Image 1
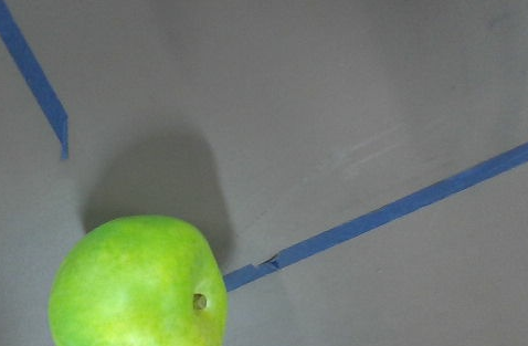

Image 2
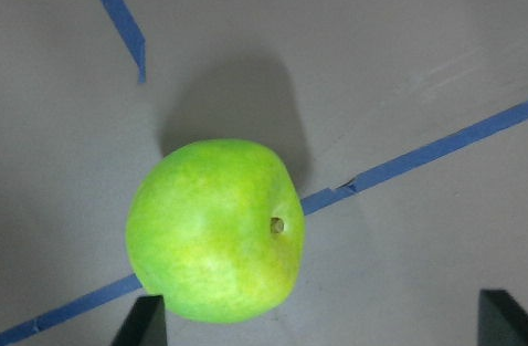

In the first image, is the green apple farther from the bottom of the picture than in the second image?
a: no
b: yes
a
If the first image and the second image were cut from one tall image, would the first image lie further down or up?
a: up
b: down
a
